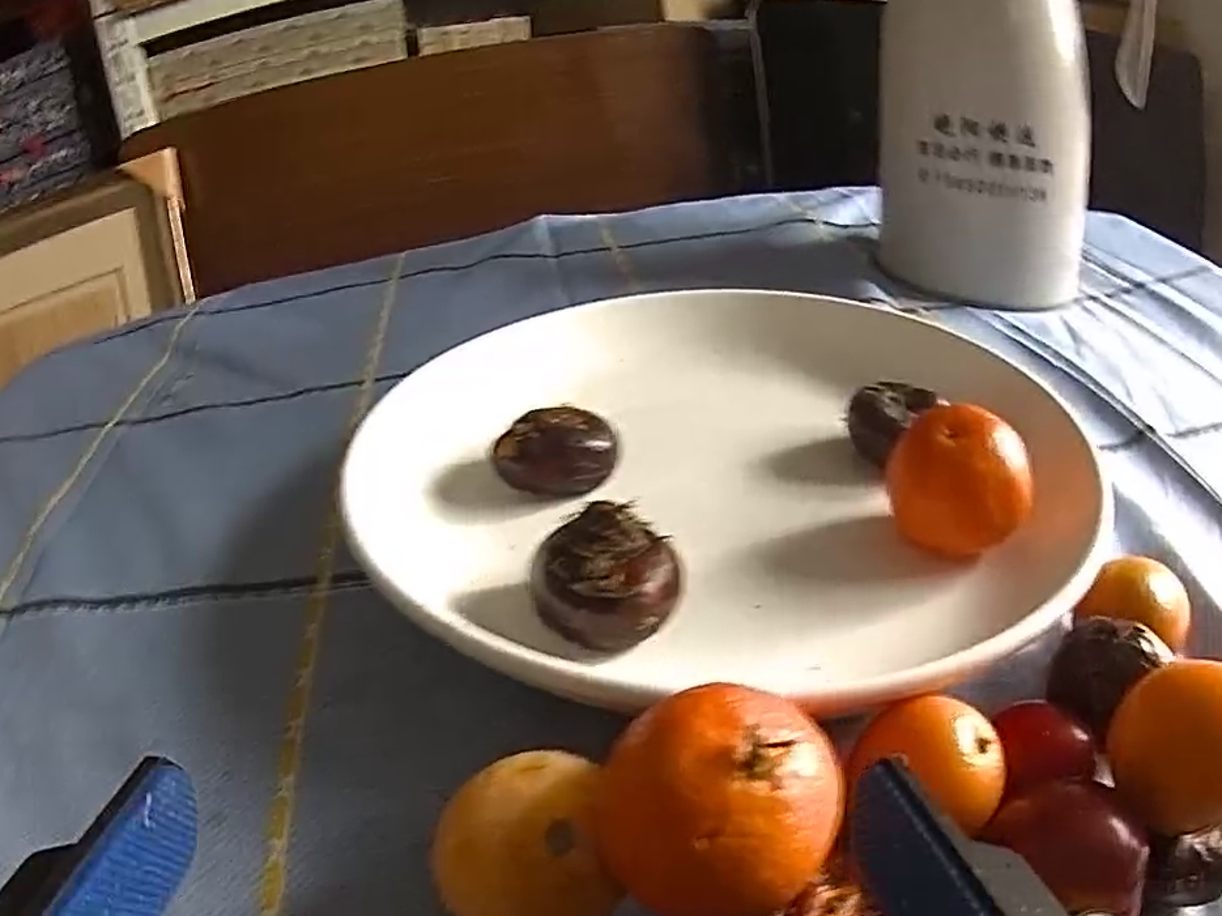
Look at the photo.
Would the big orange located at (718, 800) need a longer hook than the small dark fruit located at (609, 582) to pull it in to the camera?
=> no
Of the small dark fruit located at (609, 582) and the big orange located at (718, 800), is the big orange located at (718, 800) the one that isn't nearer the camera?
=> no
